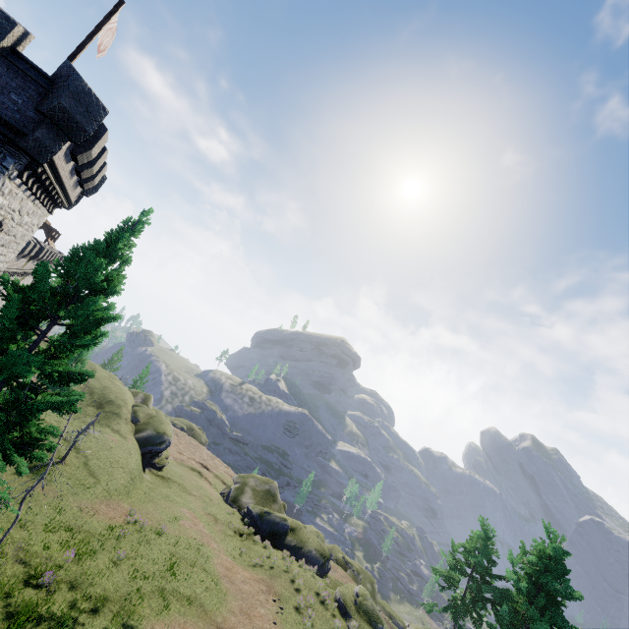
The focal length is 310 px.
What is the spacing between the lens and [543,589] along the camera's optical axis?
19719 millimetres

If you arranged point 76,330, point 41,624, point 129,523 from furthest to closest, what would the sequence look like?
point 129,523, point 41,624, point 76,330

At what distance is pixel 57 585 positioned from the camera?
14742 millimetres

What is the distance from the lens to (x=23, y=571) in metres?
14.1

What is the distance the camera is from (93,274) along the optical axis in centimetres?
1014

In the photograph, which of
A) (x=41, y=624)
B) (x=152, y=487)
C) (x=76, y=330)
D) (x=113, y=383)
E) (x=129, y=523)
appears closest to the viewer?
(x=76, y=330)

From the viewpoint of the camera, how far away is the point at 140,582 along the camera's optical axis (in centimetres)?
1795

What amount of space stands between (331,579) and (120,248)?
35438 millimetres

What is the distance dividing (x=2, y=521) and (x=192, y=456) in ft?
156

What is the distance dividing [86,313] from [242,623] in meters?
21.5

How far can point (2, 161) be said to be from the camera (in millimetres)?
10805

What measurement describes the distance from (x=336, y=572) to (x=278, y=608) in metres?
33.8

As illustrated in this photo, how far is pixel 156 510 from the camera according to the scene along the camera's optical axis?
28422 millimetres

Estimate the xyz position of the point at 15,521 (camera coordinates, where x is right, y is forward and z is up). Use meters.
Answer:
(-13.94, 14.65, -9.64)

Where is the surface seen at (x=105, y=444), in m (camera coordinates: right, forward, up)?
(-21.52, 32.41, -13.42)

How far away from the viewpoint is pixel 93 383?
46.2 m

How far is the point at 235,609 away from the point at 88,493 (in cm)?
1310

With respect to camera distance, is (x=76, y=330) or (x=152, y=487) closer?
(x=76, y=330)

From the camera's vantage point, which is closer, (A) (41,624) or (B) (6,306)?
(B) (6,306)

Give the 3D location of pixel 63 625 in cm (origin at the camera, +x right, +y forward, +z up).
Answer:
(-1049, 1313, -1299)

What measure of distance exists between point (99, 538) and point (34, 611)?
769 cm

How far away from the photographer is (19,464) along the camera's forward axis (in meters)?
9.23

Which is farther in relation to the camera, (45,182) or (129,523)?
(129,523)
